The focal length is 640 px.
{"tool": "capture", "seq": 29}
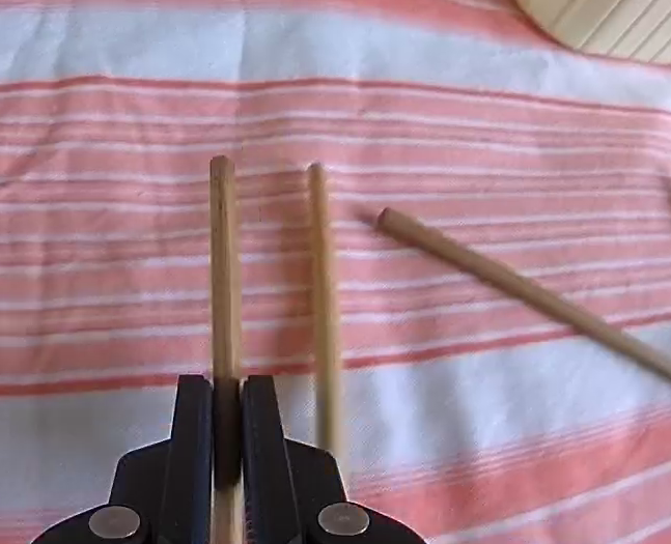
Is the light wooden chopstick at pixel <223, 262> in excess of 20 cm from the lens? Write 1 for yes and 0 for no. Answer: 0
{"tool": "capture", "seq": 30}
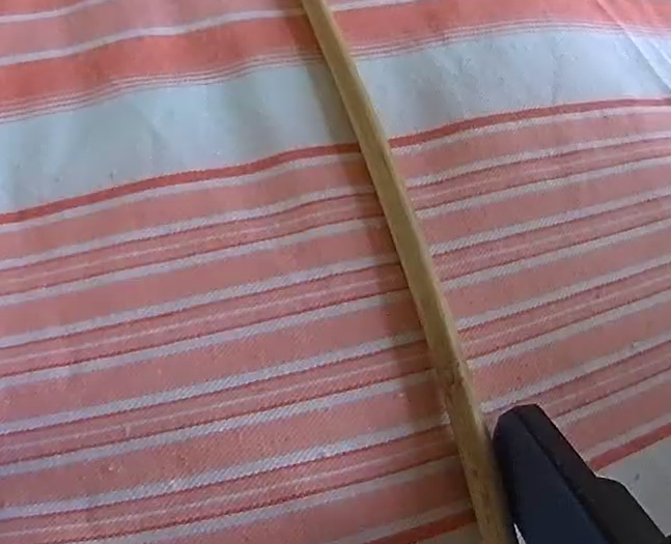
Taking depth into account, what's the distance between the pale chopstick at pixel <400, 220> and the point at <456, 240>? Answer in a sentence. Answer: The distance from the pale chopstick at pixel <400, 220> to the point at <456, 240> is 1.3 cm.
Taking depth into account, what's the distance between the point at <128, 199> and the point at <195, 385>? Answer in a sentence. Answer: Taking depth into account, the point at <128, 199> and the point at <195, 385> are 4.3 cm apart.
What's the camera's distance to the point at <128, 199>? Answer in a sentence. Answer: The point at <128, 199> sits 12.9 cm from the camera.
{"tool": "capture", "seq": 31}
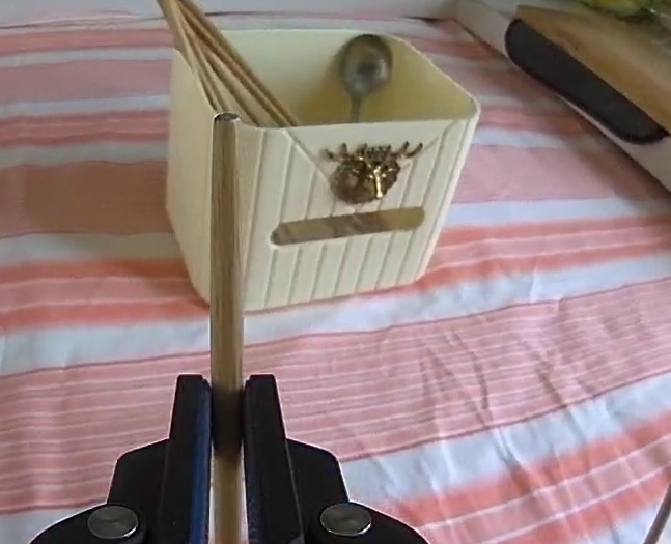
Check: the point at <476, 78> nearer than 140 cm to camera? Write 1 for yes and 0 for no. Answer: 1
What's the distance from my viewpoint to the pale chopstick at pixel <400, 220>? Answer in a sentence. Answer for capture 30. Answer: The pale chopstick at pixel <400, 220> appears at a camera distance of 13.6 cm.
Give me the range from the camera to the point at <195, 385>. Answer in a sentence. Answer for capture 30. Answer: Measured from the camera, the point at <195, 385> is 11.3 cm away.
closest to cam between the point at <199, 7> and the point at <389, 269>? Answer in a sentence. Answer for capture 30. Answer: For the point at <199, 7> versus the point at <389, 269>, closer to the camera is the point at <389, 269>.
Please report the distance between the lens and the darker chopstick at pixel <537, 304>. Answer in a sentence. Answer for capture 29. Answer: The depth of the darker chopstick at pixel <537, 304> is 17.8 cm.
